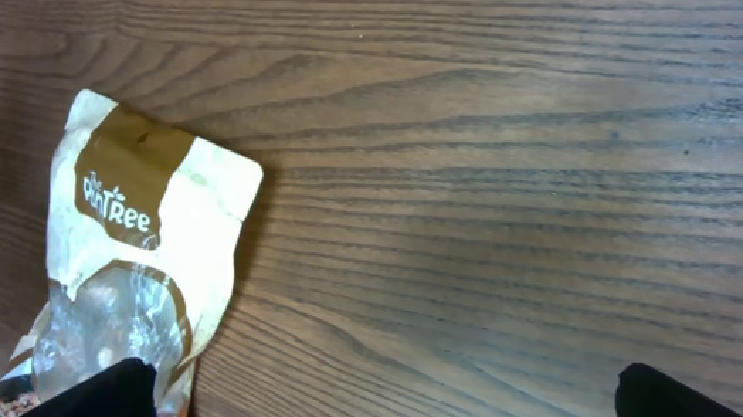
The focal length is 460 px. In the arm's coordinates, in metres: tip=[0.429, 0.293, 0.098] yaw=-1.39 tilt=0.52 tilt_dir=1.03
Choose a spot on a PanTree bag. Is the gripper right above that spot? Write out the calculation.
PanTree bag: pixel (153, 190)
Going straight down, the gripper lands at: (496, 280)
Offset right in the image ≈ -0.160 m
Offset up in the image ≈ 0.034 m
Image right, in the arm's axes = (cos(yaw), sin(yaw)) = (cos(-1.39), sin(-1.39)) = (0.180, -0.984)
Image up, in the arm's axes = (-sin(yaw), cos(yaw)) = (0.984, 0.180)
Move = offset right × image right + offset up × image up = -0.160 × (0.180, -0.984) + 0.034 × (0.984, 0.180) = (0.005, 0.164) m
New position = tip + move = (0.429, 0.293) + (0.005, 0.164) = (0.434, 0.457) m
Distance to move = √(0.005² + 0.164²) = 0.164 m
Lined up (within 0.02 m)? 0.164 ≥ 0.02, so no
